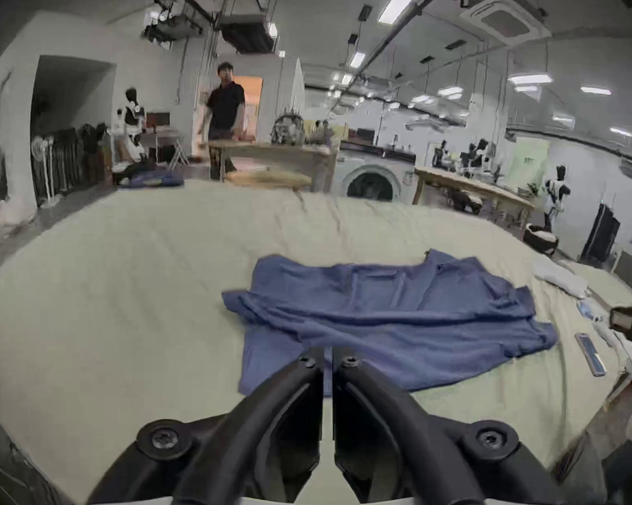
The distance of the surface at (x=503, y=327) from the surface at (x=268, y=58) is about 7.072m.
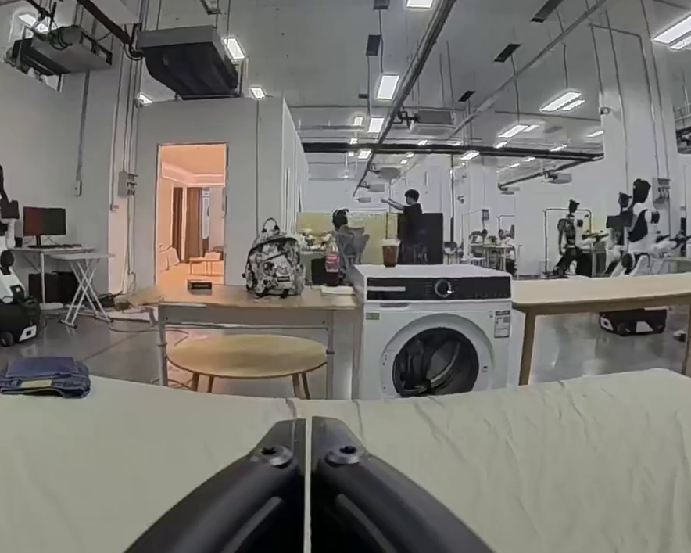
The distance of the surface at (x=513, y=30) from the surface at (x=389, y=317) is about 8.632m.
